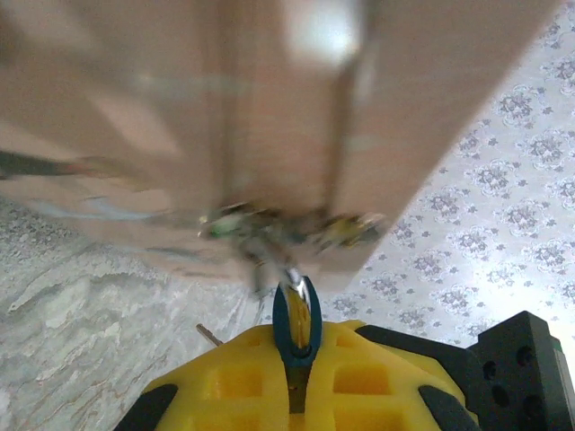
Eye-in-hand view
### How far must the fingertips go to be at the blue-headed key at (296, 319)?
1.6 centimeters.

